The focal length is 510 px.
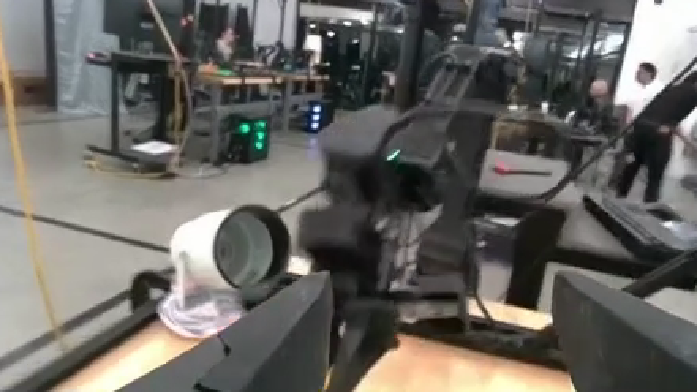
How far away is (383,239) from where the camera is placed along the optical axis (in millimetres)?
395

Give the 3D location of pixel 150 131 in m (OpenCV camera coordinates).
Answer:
(-1.811, -0.593, 4.920)

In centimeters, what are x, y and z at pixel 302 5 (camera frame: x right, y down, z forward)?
(-50.1, -214.5, 583.4)

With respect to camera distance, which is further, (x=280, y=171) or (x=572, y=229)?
(x=280, y=171)

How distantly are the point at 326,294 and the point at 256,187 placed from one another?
14.095 ft

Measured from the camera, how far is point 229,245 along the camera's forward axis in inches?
26.43

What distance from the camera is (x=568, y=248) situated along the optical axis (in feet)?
3.411

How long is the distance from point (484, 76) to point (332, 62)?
554.1 centimetres

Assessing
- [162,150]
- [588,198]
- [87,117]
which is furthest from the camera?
[87,117]

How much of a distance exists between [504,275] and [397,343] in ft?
2.707

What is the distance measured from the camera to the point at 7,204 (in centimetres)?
336.6

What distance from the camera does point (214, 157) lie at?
4926mm

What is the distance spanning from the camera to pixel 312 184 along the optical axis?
458.5 centimetres

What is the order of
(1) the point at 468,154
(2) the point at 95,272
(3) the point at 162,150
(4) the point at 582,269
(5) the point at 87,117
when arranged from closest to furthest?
(1) the point at 468,154 < (4) the point at 582,269 < (2) the point at 95,272 < (3) the point at 162,150 < (5) the point at 87,117

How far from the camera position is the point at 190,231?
0.682 m

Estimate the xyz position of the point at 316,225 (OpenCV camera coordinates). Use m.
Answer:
(-0.022, 0.021, 0.378)

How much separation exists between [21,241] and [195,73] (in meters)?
2.333

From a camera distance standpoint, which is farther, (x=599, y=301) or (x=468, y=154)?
(x=468, y=154)

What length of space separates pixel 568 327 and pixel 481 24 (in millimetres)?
997

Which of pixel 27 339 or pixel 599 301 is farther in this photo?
pixel 27 339

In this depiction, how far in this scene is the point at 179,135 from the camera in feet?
15.920

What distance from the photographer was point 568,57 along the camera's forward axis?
4.887m

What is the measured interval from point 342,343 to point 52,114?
6.319m
